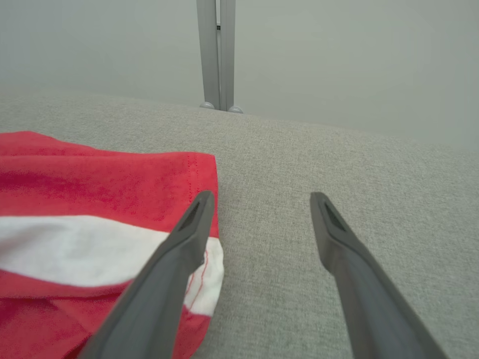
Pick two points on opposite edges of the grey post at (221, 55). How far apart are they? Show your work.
Real size ≈ 7.7 cm
Endpoints: (200, 57), (234, 55)
Apparent size = sqrt((234 - 200)^2 + (57 - 55)^2) = 34 px
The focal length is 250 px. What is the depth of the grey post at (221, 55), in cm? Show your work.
Distance from the camera = focal length * real size / apparent size = 250 * 7.7 / 34 = 56.6 cm
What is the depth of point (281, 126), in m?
0.30
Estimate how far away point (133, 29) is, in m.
0.54
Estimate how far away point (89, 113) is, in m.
0.28
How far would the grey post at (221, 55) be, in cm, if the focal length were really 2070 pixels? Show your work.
Distance from the camera = focal length * real size / apparent size = 2070 * 7.7 / 34 = 468.8 cm
